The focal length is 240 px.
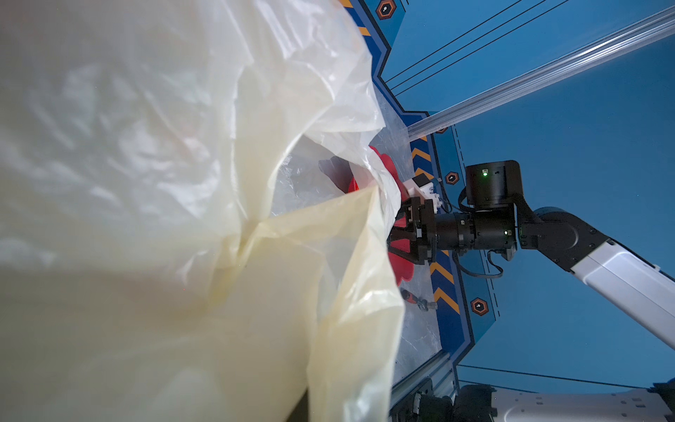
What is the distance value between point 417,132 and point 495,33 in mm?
361

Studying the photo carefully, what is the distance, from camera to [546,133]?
69.7 centimetres

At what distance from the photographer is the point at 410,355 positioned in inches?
20.32

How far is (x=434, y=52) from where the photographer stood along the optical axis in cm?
66.2

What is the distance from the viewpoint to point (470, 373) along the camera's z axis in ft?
2.24

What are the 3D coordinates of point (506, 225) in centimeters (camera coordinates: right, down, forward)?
(25.9, 2.5, 34.4)

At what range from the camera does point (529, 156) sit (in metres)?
0.71

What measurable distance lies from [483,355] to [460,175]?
0.52 metres

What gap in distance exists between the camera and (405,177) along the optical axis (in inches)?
29.81

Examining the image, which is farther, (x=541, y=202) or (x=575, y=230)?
(x=541, y=202)

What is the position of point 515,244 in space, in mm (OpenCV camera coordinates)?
(275, 51, 349)

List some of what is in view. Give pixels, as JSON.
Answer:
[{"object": "film", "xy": [183, 219]}]

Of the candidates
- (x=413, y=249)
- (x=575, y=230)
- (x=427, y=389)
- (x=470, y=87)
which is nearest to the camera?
(x=575, y=230)

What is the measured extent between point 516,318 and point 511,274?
11.0cm

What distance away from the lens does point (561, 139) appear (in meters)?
0.67

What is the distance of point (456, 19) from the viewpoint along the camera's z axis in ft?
1.91

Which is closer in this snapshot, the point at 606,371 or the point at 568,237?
the point at 568,237

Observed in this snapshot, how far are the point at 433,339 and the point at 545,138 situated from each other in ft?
2.09
